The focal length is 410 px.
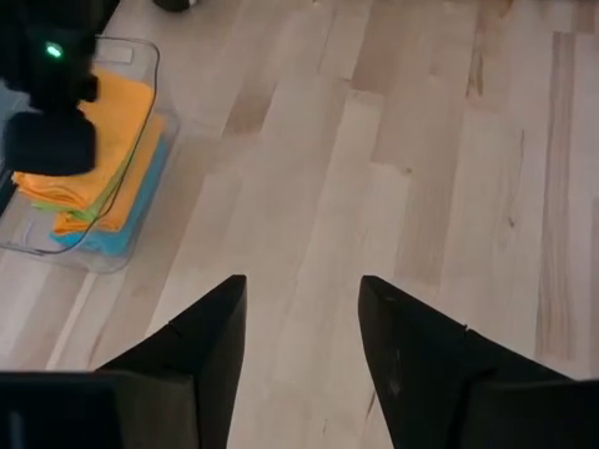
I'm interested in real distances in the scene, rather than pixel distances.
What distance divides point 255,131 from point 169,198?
0.136 meters

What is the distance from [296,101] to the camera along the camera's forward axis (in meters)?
0.520

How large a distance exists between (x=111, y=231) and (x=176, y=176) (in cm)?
11.7

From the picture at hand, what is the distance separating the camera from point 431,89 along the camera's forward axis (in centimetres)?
51.7

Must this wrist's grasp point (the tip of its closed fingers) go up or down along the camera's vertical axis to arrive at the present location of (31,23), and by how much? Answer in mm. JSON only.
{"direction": "up", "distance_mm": 159}

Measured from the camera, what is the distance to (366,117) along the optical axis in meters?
0.505

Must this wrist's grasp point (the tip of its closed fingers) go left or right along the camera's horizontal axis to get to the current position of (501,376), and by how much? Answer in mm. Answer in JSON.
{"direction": "right", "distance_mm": 27}

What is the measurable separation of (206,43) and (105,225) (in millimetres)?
319

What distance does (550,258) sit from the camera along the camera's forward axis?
0.429m

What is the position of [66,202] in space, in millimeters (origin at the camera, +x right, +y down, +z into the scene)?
(-228, -21, 377)

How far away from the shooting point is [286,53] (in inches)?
21.79

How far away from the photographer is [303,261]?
438 millimetres

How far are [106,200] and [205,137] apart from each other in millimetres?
161

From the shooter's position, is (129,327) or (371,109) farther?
(371,109)

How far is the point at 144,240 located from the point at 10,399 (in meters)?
0.450

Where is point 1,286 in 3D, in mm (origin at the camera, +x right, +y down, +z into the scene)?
(-347, 72, 441)

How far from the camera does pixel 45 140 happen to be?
0.910ft

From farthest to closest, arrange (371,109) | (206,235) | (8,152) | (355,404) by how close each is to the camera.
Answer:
(371,109)
(206,235)
(355,404)
(8,152)

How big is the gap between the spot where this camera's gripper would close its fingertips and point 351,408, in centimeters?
31.4

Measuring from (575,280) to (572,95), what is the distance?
23.1cm

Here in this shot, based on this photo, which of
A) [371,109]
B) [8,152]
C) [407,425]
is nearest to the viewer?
[407,425]

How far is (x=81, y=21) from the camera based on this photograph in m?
0.276

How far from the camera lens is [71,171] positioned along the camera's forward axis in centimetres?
29.4

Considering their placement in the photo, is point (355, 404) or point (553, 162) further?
point (553, 162)

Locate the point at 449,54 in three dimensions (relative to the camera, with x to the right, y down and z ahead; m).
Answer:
(0.193, -0.220, 0.537)

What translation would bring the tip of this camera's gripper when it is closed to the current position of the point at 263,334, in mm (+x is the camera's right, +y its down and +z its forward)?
(-38, 92, 299)

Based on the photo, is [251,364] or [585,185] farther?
[585,185]
